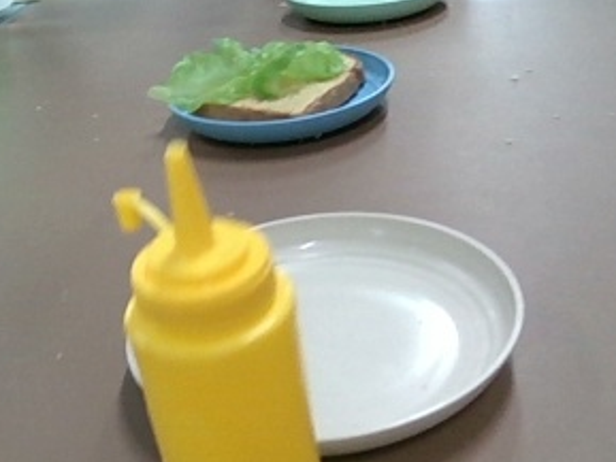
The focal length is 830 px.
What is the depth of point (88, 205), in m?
0.60
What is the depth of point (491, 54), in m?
0.80
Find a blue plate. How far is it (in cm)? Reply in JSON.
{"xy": [303, 128], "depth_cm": 64.6}
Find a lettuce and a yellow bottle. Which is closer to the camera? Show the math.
Lettuce: at (224, 75), depth: about 70.9 cm
Yellow bottle: at (214, 309), depth: about 20.7 cm
Comparison: 20.7 < 70.9
Closer: yellow bottle
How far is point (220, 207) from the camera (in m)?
0.58
